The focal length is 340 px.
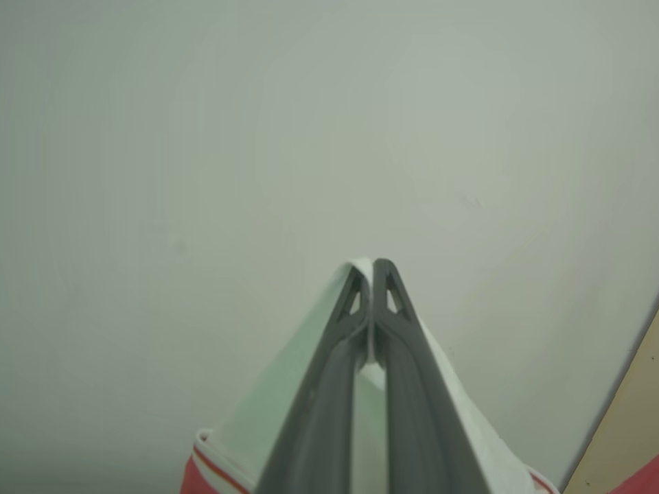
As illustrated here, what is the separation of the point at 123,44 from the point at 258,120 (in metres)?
0.172

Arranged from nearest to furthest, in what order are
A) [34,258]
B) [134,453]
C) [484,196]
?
[34,258]
[134,453]
[484,196]

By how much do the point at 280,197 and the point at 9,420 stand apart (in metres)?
0.460

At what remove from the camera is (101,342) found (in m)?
0.464

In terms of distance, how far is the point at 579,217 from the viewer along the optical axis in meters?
0.710

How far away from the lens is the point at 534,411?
0.807m

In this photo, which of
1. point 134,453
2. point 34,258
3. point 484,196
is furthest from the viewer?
point 484,196

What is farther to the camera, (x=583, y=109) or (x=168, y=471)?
(x=583, y=109)

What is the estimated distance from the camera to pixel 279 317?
1.821 ft

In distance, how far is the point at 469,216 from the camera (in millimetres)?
610

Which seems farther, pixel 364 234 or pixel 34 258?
pixel 364 234

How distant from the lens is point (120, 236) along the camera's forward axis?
456mm

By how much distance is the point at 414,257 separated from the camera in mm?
596

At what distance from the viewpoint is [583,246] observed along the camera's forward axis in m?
0.733

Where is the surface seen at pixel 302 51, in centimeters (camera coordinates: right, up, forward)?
(-3.6, 26.0, 45.3)

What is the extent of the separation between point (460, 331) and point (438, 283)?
5.35 inches

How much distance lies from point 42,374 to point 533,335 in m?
0.920

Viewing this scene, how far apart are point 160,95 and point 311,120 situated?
193 mm

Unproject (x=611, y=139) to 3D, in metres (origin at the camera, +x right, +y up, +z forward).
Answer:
(0.644, 0.249, 0.685)

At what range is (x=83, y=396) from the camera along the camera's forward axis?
0.464 meters

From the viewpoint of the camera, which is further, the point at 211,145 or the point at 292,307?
the point at 292,307

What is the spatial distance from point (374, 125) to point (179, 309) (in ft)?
1.308

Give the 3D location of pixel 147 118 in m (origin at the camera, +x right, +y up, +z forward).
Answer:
(-0.229, 0.163, 0.444)
